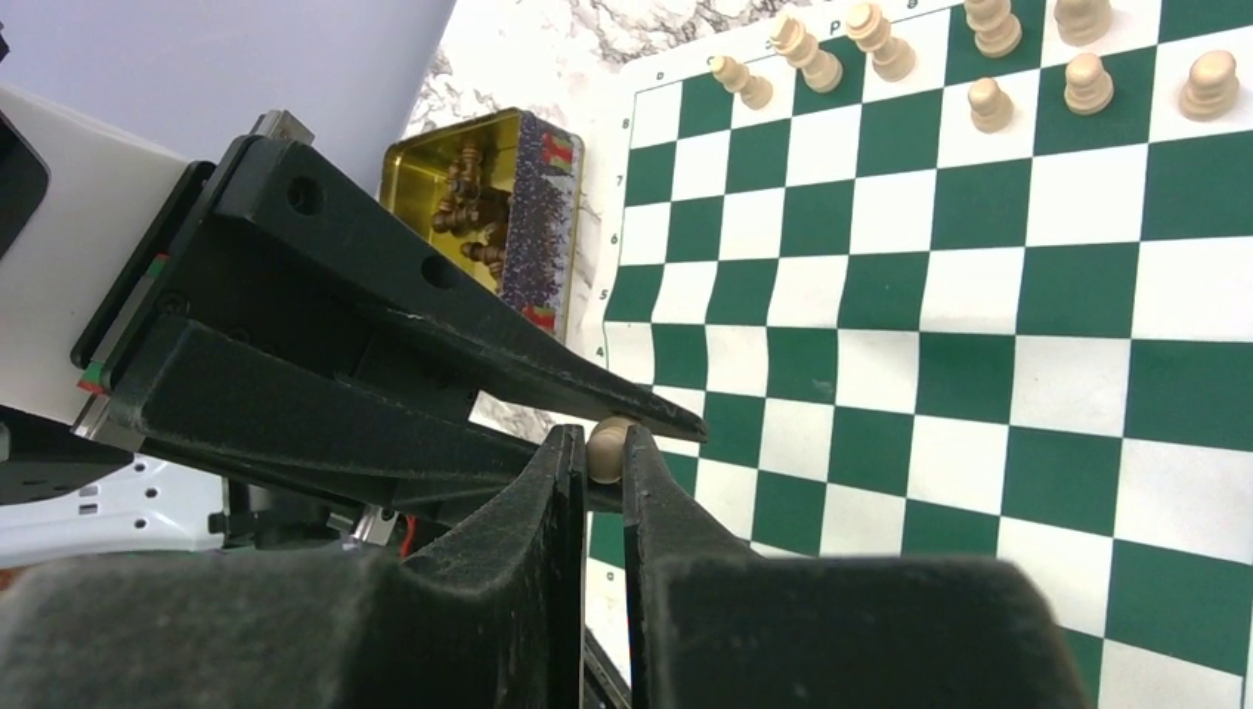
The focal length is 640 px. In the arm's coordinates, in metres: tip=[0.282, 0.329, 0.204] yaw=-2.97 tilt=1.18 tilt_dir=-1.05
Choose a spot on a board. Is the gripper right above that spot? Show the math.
Board: pixel (937, 303)
Going straight down, the gripper lands at: (886, 451)
Error right in the image ≈ 0.028 m
Error up in the image ≈ 0.063 m
Image right, in the arm's axes = (cos(yaw), sin(yaw)) = (cos(-2.97), sin(-2.97)) = (-0.985, -0.171)
Image up, in the arm's axes = (-sin(yaw), cos(yaw)) = (0.171, -0.985)
Move = error right × image right + error up × image up = 0.028 × (-0.985, -0.171) + 0.063 × (0.171, -0.985) = (-0.017, -0.067) m
Target = tip + move = (0.282, 0.329) + (-0.017, -0.067) = (0.265, 0.262) m
Length of the move = √((-0.017)² + (-0.067)²) = 0.069 m
Lined up (within 0.02 m)? 0.069 ≥ 0.02, so no
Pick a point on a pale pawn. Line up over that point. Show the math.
Pale pawn: pixel (1212, 89)
Going straight down, the gripper lands at: (886, 451)
Error right in the image ≈ 0.124 m
Error up in the image ≈ 0.114 m
Image right, in the arm's axes = (cos(yaw), sin(yaw)) = (cos(-2.97), sin(-2.97)) = (-0.985, -0.171)
Image up, in the arm's axes = (-sin(yaw), cos(yaw)) = (0.171, -0.985)
Move = error right × image right + error up × image up = 0.124 × (-0.985, -0.171) + 0.114 × (0.171, -0.985) = (-0.103, -0.133) m
Target = tip + move = (0.282, 0.329) + (-0.103, -0.133) = (0.179, 0.196) m
Length of the move = √((-0.103)² + (-0.133)²) = 0.168 m
Lined up to begin with (within 0.02 m)? 0.168 ≥ 0.02, so no
